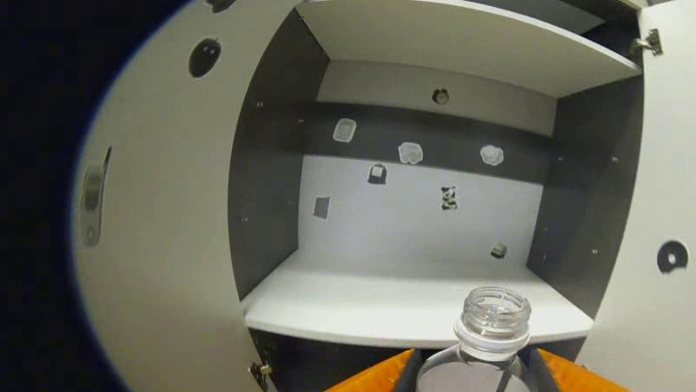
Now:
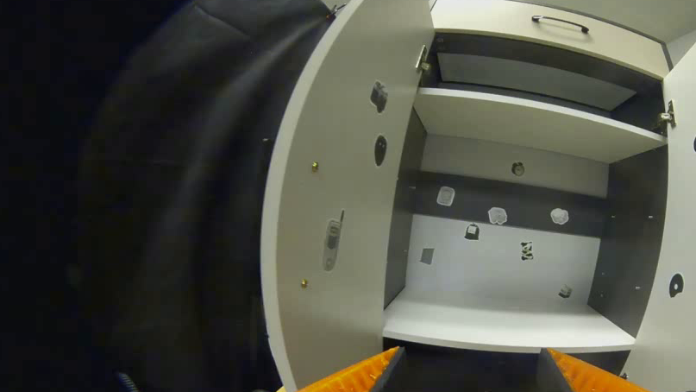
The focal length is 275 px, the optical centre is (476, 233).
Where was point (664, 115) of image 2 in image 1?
[641, 41]
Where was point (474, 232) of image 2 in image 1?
[380, 175]
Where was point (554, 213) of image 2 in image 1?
[484, 151]
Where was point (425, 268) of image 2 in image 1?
[319, 224]
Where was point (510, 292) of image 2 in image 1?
[428, 252]
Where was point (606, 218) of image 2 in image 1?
[552, 161]
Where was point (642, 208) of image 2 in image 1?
[603, 150]
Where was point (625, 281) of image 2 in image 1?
[577, 242]
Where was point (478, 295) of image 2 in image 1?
[388, 257]
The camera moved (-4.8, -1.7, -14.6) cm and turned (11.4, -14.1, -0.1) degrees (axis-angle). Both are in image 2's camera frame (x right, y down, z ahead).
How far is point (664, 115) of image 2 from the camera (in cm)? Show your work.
Match in image 1: (641, 41)
Lens distortion: too large to triangulate
Depth by eye ~ 39.3 cm
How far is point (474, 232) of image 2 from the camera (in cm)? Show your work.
Match in image 1: (380, 175)
Lens distortion: too large to triangulate
Depth by eye ~ 67.9 cm
